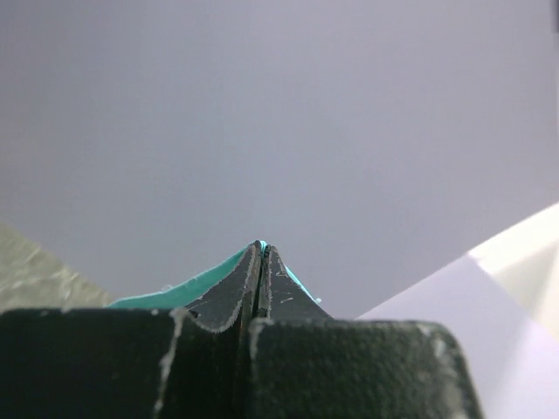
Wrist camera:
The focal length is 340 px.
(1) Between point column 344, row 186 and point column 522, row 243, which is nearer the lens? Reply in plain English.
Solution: Point column 344, row 186 is closer.
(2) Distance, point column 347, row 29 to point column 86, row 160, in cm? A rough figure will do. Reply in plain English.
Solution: About 58 cm.
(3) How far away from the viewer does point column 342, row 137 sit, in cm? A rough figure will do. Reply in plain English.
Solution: It's roughly 77 cm from the lens.
